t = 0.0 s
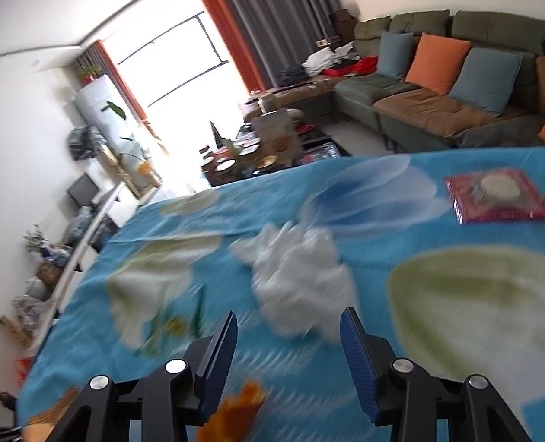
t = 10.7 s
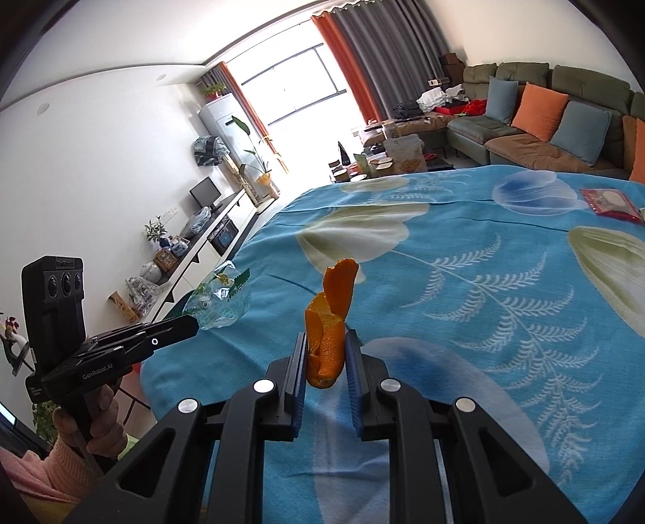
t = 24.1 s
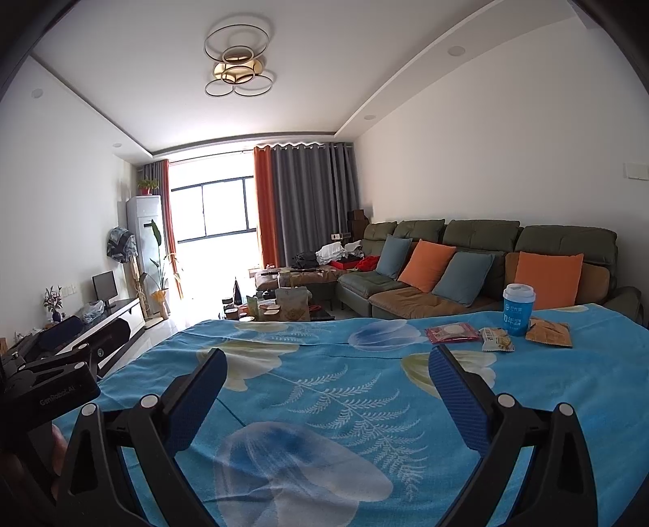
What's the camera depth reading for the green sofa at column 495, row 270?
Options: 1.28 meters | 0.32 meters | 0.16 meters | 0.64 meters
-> 1.28 meters
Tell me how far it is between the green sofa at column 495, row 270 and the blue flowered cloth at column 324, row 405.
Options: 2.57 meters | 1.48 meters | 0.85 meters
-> 1.48 meters
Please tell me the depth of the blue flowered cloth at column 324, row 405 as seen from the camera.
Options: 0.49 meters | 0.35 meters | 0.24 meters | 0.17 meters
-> 0.24 meters
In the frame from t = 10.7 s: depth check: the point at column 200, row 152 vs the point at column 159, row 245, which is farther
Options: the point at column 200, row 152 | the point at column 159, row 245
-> the point at column 200, row 152
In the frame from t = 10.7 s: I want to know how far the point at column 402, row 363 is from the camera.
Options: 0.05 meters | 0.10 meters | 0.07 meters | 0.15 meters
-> 0.15 meters
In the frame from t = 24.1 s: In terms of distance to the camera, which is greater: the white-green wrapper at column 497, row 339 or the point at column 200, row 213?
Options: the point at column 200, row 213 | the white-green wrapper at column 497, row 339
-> the point at column 200, row 213
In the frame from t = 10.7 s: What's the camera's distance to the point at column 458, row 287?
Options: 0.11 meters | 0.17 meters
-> 0.17 meters
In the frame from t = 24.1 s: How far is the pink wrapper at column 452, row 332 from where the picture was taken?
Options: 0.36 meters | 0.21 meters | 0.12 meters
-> 0.36 meters
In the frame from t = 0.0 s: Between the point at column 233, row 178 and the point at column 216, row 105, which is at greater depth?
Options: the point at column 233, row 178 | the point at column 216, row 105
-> the point at column 216, row 105
